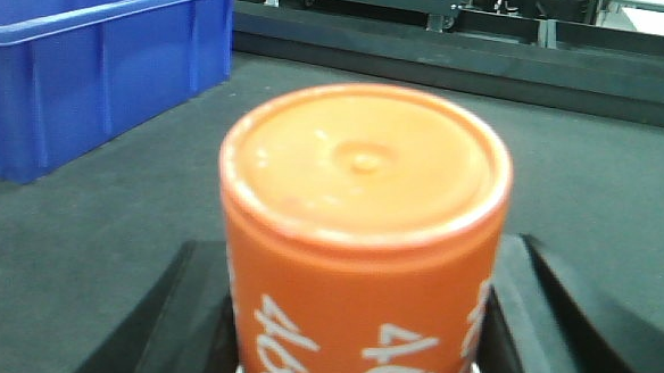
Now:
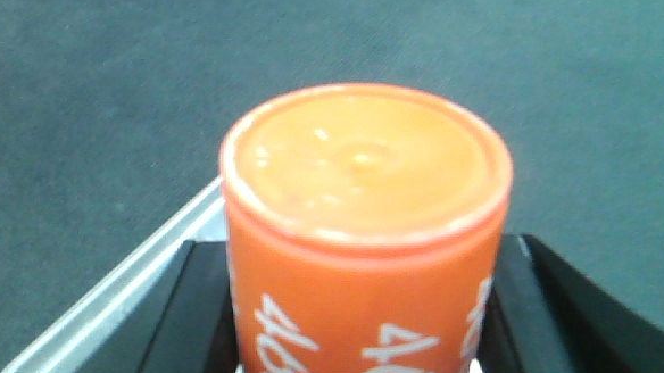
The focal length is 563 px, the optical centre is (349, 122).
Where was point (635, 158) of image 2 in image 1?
hidden
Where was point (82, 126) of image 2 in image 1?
[98, 266]
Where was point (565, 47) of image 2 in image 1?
hidden
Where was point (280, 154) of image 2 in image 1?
moved
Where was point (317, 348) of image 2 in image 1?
moved
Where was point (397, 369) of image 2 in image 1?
moved
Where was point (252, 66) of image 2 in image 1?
[204, 223]
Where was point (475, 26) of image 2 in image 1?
hidden
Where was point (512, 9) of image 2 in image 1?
hidden
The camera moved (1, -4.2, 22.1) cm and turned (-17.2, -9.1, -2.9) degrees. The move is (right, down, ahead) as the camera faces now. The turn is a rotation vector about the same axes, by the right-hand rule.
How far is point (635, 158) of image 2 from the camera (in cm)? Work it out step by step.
Same point in image 1: hidden, so can't triangulate
Depth by eye ≈ 31.9 cm
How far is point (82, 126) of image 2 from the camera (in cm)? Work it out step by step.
Same point in image 1: (98, 266)
Lens distortion: small
With the camera's turn undone = (98, 266) rotated by (17.2, 9.1, 2.9) degrees = (202, 81)
Shift in x = 202 − 82 = 120 px
Pixels from centre = 202 − 349 = -147 px
Depth = (focal length × move right − pixels from centre × move ahead) / shift = (563 × 1 − (-147) × 22.1) / 120 = (563 − (-3248.7)) / 120 = 3811.7 / 120 = 31.8 cm
